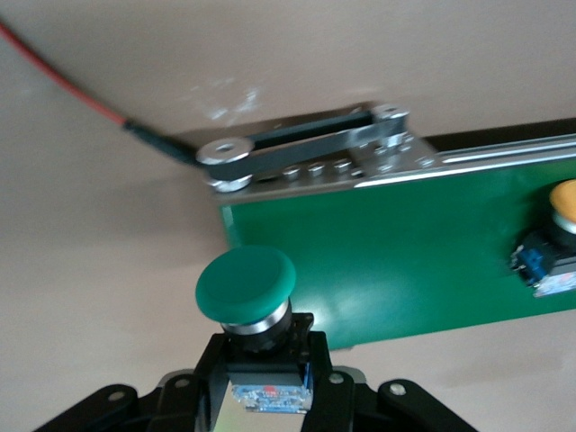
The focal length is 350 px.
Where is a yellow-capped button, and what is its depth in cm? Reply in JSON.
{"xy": [562, 195], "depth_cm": 20.8}
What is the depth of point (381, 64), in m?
0.223
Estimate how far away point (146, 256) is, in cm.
28.8
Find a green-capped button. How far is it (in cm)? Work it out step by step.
Position in the image: (250, 279)
Edges: (197, 284), (293, 284)
Apparent size = 293 - 197 = 96 px
True size ≈ 3.7 cm
Depth = focal length * true size / apparent size = 350 * 3.7 / 96 = 13.5 cm
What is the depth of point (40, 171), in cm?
23.6
